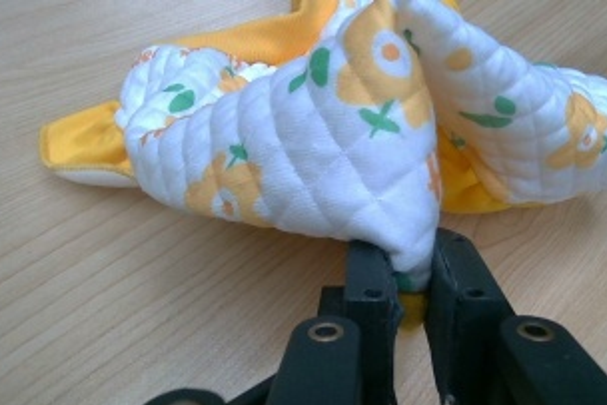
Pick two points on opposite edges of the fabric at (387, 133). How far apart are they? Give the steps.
True size ≈ 17.7 cm
Opposite edges: (154, 48), (568, 199)
Size in the image = √((568 − 154)² + (199 − 48)²) = 441 px
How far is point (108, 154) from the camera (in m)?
0.176
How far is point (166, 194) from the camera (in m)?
0.129
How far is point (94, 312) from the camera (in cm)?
16.2
